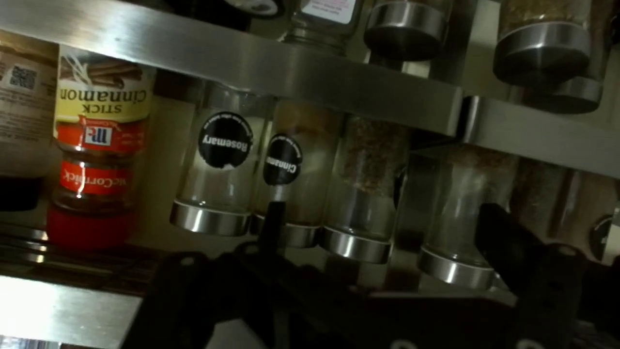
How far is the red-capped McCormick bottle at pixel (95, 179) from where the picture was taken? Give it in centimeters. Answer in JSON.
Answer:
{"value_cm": 19.0}
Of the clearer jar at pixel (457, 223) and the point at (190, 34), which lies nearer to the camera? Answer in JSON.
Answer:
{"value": "point at (190, 34)"}
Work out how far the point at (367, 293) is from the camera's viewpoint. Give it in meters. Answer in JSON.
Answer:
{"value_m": 0.253}
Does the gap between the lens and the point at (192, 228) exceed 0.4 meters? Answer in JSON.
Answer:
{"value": false}
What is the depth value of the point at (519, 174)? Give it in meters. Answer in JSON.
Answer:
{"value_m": 0.223}
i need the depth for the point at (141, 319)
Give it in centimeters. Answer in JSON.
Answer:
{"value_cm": 8.5}
